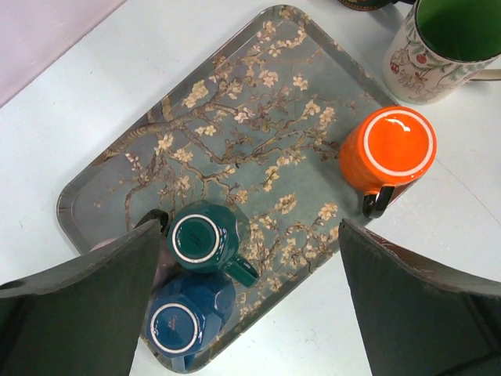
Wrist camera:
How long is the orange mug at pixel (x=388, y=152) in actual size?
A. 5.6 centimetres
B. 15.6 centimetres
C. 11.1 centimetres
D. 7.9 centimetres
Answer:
C
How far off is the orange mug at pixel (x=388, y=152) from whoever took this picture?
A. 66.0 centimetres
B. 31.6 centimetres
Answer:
B
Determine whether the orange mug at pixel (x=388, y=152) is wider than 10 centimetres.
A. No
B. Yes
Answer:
A
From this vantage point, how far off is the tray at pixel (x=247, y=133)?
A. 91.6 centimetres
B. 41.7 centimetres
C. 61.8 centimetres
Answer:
B
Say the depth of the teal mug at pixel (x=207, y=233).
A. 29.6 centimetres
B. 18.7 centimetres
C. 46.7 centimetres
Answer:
A
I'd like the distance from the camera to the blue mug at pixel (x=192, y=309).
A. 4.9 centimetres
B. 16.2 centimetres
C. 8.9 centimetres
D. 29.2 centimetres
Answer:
D
